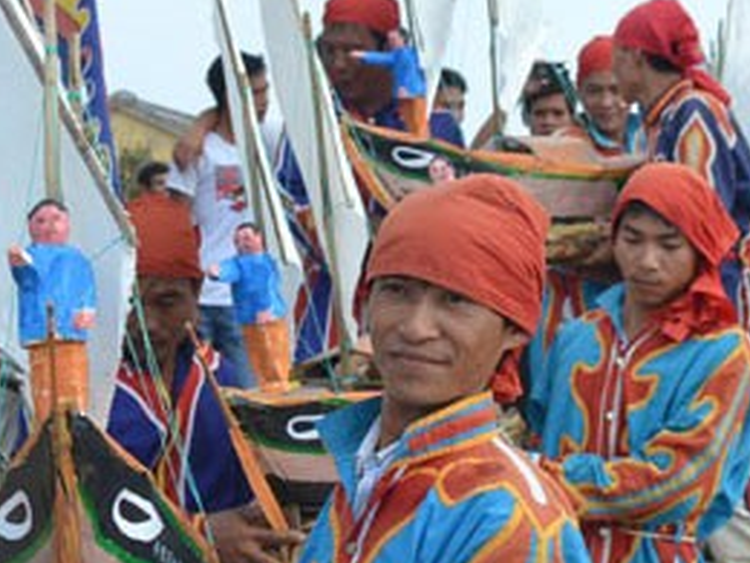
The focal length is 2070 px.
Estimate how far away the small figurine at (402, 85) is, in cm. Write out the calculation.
Opposite edges: (371, 50), (427, 136)
Actual span ≈ 30.5 cm
Span in the image = sqrt((427 - 371)^2 + (136 - 50)^2) = 103 px
Depth = focal length * actual span / span in the image = 2070 * 30.5 / 103 = 613.0 cm
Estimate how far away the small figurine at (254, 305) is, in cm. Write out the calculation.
Opposite edges: (233, 237), (291, 368)
Actual span ≈ 28.2 cm
Span in the image = sqrt((291 - 233)^2 + (368 - 237)^2) = 143 px
Depth = focal length * actual span / span in the image = 2070 * 28.2 / 143 = 408.2 cm
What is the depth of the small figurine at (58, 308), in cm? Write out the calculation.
Opposite edges: (42, 198), (70, 408)
Actual span ≈ 28.1 cm
Span in the image = sqrt((70 - 42)^2 + (408 - 198)^2) = 212 px
Depth = focal length * actual span / span in the image = 2070 * 28.1 / 212 = 274.4 cm
